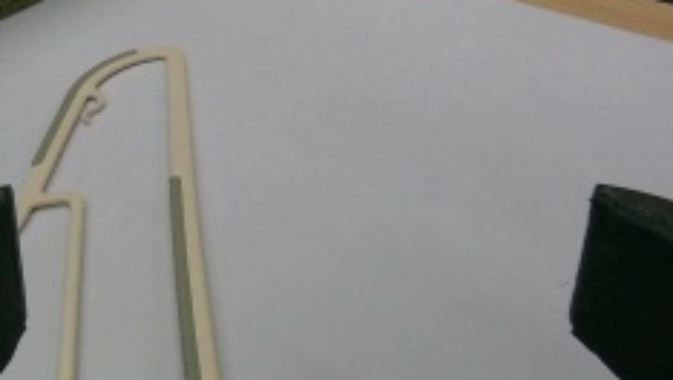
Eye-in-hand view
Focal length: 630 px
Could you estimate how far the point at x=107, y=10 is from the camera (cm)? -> About 44cm.
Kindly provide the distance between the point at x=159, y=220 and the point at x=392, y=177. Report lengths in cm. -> About 12cm.
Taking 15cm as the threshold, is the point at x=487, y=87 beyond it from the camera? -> Yes.
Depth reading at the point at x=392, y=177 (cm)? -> About 32cm.
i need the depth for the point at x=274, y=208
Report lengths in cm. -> About 30cm.
